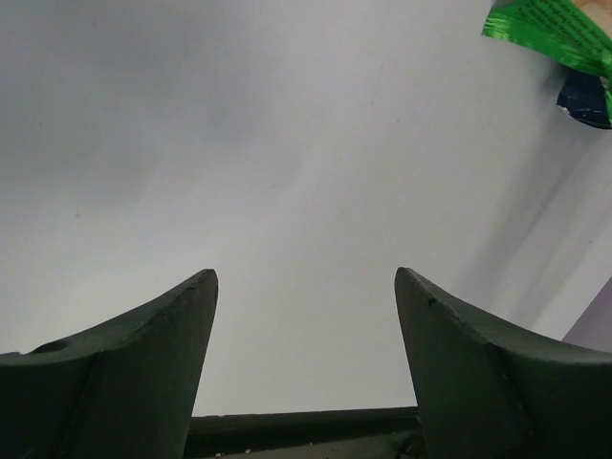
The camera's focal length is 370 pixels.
camera distance: point <563, 250> less than the blue bag seen at <585, 100>? Format: JSON -> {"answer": false}
Along the camera's depth axis, how much farther is point <554, 157> than point <289, 86> in mm? Format: JSON -> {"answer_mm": 170}
Give me the range from the camera to the green bag seen at <555, 29>. Give it in mm. Format: JSON -> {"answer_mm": 214}
Which sits further from the lens, point <439, 90> or point <431, 207>? Format: JSON -> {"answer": "point <431, 207>"}
what is distance of point <379, 378> to the camera
Give it in mm. Format: JSON -> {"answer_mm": 379}
what depth is point <113, 136> at
Give it in mm. Format: JSON -> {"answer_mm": 154}
what's the real distance the blue bag seen at <585, 100> to the green bag seen at <555, 29>
Give it in mm. Format: JSON -> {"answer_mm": 119}
How far is point <113, 136> away from point <554, 157> in mm? Format: JSON -> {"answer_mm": 379}
